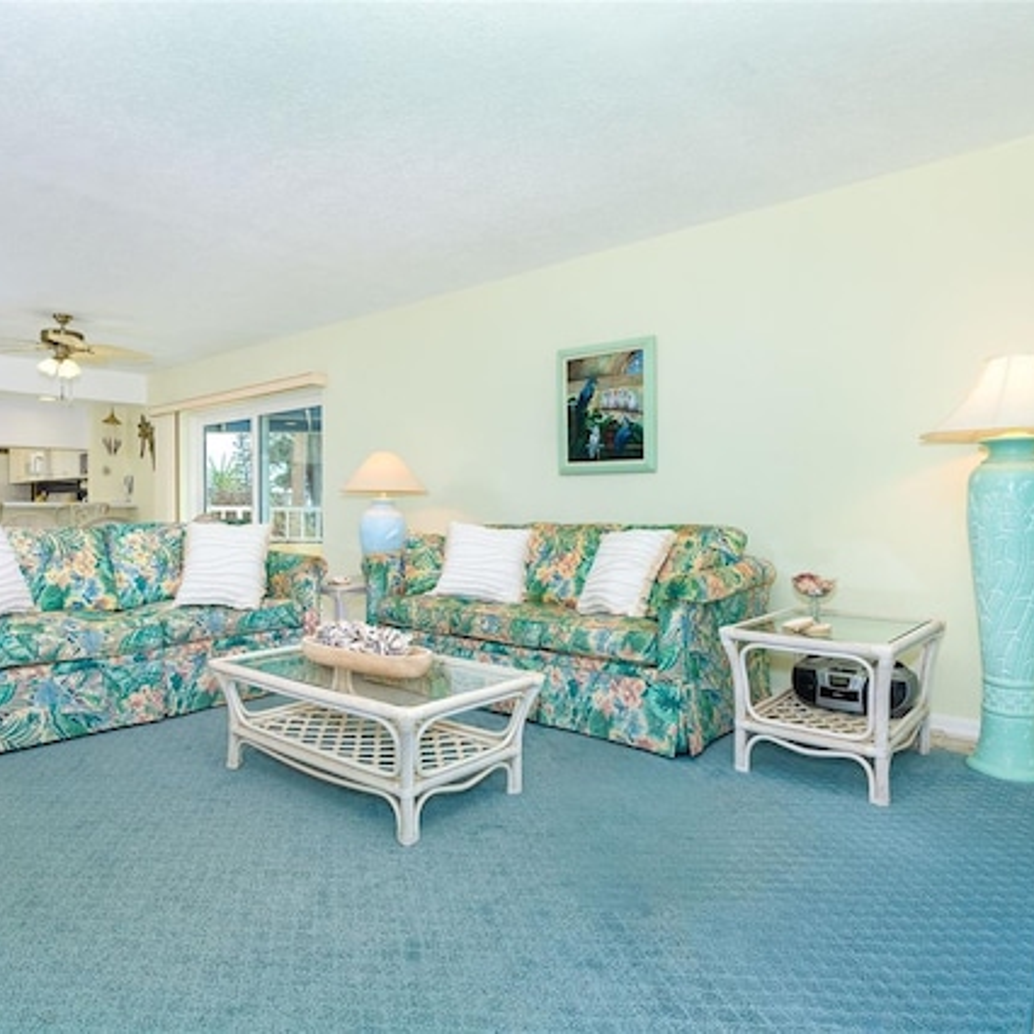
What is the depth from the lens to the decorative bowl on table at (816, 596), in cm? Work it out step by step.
Edges: (814, 572), (814, 621)
Real size across the line of sight ≈ 18.2 cm
Apparent size = 621 − 572 = 49 px
Focal length ≈ 740 px
Distance = focal length × real size ÷ apparent size = 740 × 18.2 ÷ 49 = 274.9 cm
